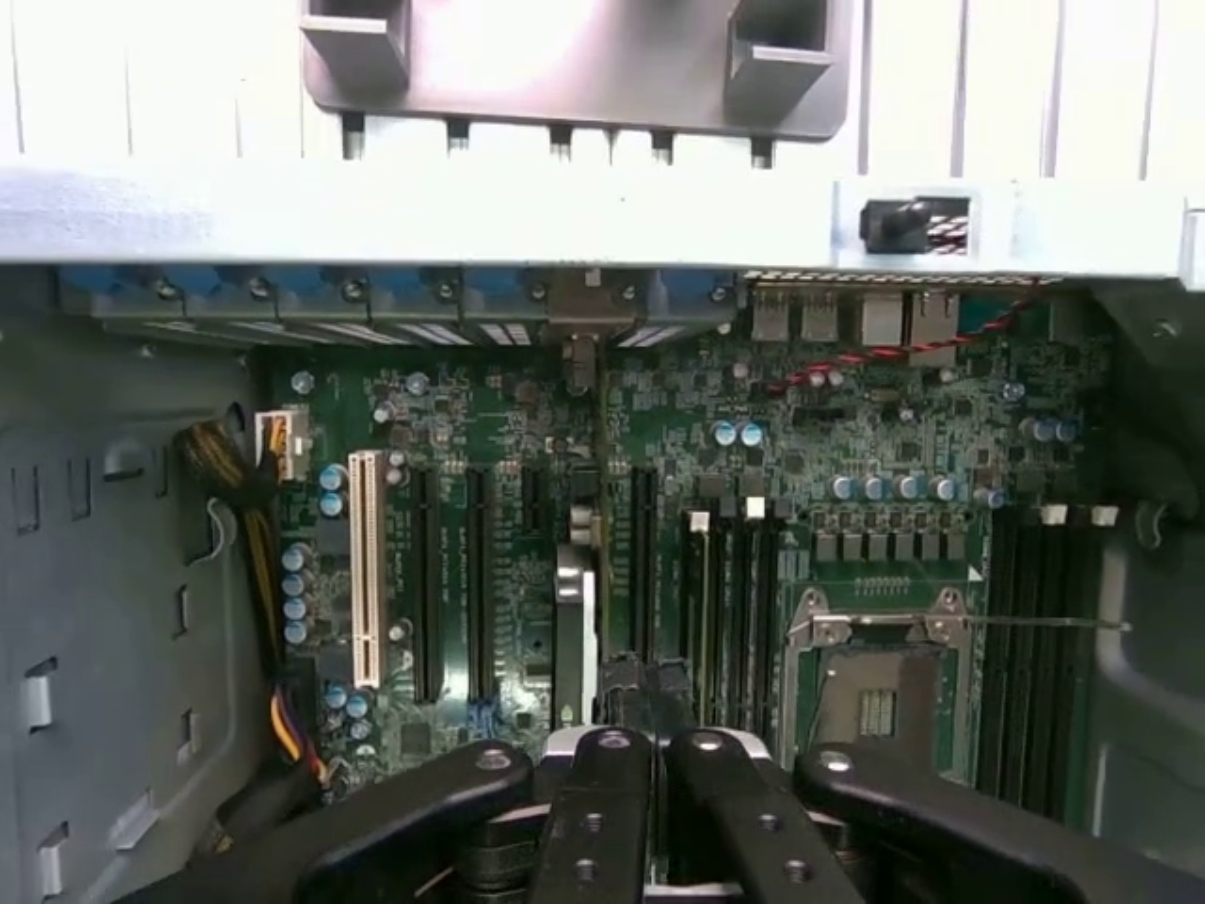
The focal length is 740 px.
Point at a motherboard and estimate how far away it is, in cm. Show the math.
Location: (784, 498)
Edge pixels: (283, 548), (993, 531)
Apparent size = sqrt((993 - 283)^2 + (548 - 531)^2) = 710 px
Actual size ≈ 27.5 cm
Distance from the camera = focal length * actual size / apparent size = 740 * 27.5 / 710 = 28.7 cm
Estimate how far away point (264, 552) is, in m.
0.265
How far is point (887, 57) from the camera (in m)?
0.296
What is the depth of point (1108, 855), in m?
0.080
